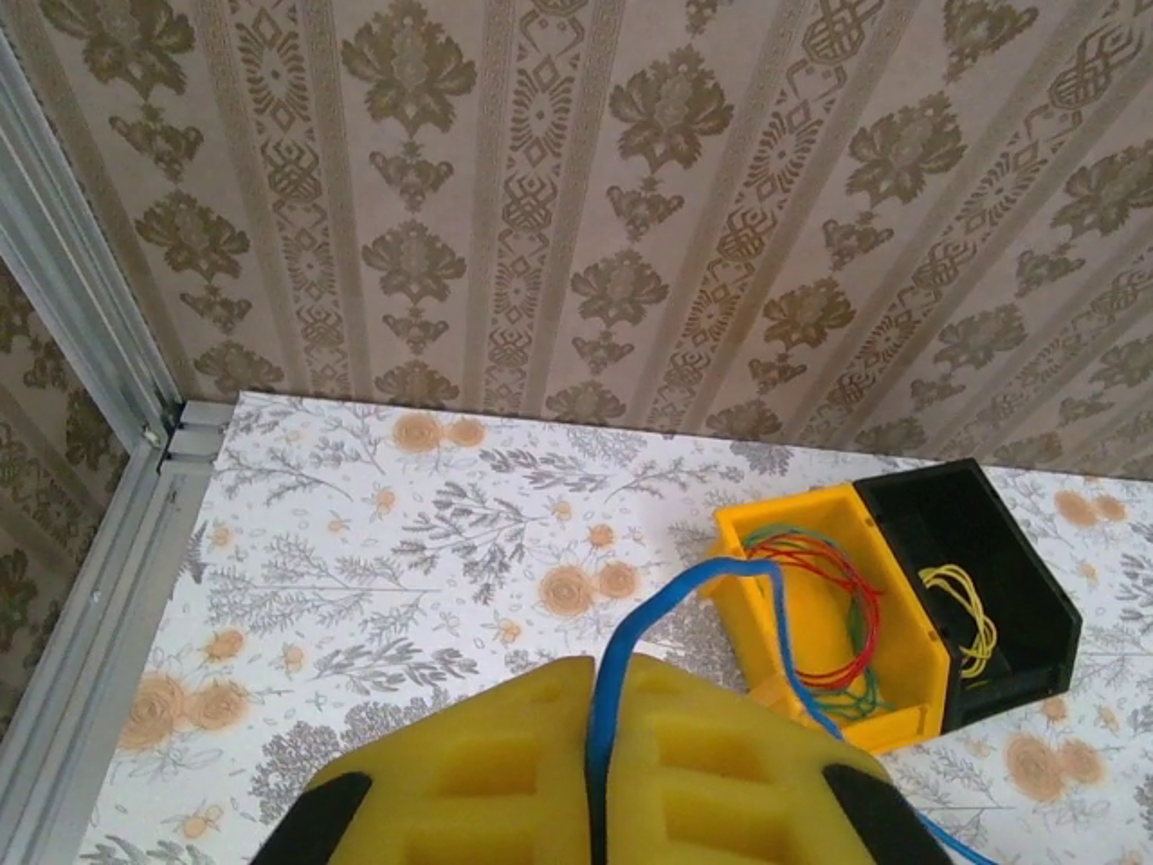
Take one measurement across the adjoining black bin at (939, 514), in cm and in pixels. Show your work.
True size ≈ 18.2 cm
Opposite edges: (936, 466), (1022, 703)
Size in the image = sqrt((1022 - 936)^2 + (703 - 466)^2) = 252 px
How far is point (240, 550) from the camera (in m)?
0.504
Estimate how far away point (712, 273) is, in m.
0.482
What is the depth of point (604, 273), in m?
0.482
